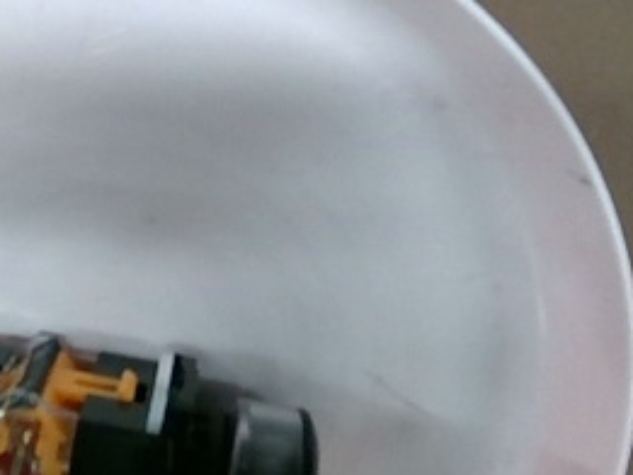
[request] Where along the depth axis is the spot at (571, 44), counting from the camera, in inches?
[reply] 7 inches
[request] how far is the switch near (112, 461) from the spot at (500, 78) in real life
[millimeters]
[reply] 90 millimeters
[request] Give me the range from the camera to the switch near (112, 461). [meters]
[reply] 0.15 meters
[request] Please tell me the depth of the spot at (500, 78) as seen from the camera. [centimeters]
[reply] 16 centimeters
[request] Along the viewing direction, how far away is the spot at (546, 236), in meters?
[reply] 0.17 meters
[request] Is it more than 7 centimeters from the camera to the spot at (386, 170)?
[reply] yes
